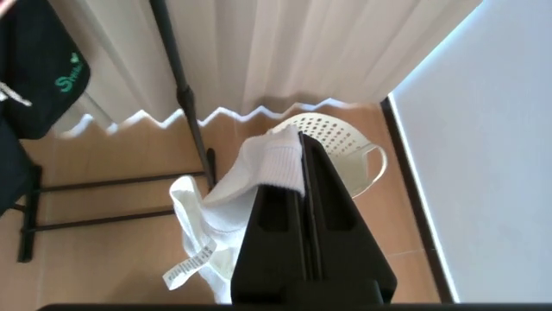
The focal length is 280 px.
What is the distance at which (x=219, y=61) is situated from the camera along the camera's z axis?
3.777ft

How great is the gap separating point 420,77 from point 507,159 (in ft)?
1.73

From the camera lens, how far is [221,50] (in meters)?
1.09

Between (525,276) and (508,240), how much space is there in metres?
0.12

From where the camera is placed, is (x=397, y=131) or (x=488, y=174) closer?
(x=488, y=174)

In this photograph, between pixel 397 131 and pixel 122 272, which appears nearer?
pixel 122 272

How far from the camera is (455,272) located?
1.25 metres

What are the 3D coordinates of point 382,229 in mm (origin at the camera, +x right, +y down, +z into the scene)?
(548, 371, 1444)

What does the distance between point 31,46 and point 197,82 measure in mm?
686

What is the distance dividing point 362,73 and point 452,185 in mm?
633

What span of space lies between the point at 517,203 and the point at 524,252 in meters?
0.17

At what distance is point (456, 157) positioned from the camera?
117.8 centimetres

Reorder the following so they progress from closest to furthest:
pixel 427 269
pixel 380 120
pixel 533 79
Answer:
pixel 533 79 → pixel 427 269 → pixel 380 120

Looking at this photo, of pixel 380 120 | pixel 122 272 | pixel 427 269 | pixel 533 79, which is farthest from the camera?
pixel 380 120

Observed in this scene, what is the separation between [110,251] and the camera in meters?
1.21

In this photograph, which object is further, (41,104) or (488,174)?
(488,174)

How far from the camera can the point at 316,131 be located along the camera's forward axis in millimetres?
1314

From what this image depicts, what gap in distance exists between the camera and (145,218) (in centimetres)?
127.3

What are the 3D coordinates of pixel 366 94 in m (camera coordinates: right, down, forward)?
(0.496, -0.339, 1.528)

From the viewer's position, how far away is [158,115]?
1349 mm

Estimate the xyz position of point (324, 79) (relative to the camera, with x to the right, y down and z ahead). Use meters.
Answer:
(0.231, -0.366, 1.323)

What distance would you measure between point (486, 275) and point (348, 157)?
0.70m

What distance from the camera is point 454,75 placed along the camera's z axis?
1.14m
